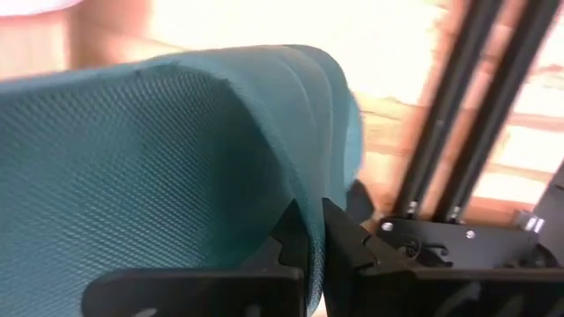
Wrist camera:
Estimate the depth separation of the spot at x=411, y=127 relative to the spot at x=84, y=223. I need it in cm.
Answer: 19.5
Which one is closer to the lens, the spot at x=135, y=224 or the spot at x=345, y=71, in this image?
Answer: spot at x=135, y=224
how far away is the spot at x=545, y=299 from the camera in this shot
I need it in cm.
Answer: 3.5
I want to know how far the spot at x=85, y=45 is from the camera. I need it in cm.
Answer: 22.4
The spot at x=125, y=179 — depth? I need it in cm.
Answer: 9.8
